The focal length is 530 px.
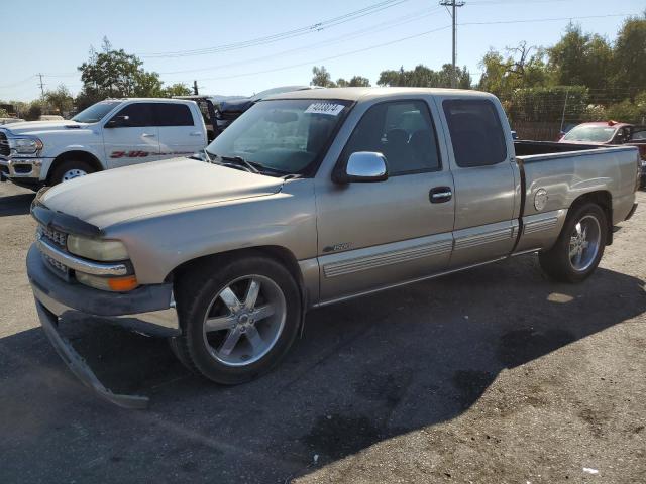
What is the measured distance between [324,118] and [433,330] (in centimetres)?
190

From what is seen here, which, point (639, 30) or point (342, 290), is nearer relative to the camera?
point (342, 290)

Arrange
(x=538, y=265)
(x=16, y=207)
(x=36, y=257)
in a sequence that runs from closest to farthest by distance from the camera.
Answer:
(x=36, y=257)
(x=538, y=265)
(x=16, y=207)

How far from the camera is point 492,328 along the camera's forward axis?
439 cm

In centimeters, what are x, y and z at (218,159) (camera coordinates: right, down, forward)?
(-80, -63, 406)

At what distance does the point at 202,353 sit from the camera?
317 cm

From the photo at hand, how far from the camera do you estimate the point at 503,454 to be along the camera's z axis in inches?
110

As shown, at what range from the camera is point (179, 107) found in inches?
414

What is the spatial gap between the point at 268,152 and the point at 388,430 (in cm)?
206

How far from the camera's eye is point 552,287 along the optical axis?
212 inches

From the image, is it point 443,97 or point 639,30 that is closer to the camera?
point 443,97

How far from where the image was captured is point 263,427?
298 centimetres

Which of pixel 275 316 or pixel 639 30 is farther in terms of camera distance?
pixel 639 30

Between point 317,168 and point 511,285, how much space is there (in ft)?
9.46

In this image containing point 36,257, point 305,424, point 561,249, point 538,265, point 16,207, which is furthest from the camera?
point 16,207

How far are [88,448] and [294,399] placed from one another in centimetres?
116

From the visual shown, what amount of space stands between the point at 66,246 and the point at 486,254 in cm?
325

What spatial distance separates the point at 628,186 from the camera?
222 inches

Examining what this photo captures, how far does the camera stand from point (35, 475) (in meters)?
2.55

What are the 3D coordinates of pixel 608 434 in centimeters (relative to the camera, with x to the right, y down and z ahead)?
(160, 108, 298)

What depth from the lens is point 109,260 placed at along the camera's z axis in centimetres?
289

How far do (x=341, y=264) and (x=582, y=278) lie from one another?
3153 millimetres

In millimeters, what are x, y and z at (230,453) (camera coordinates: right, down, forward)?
(-477, 1091, 2750)
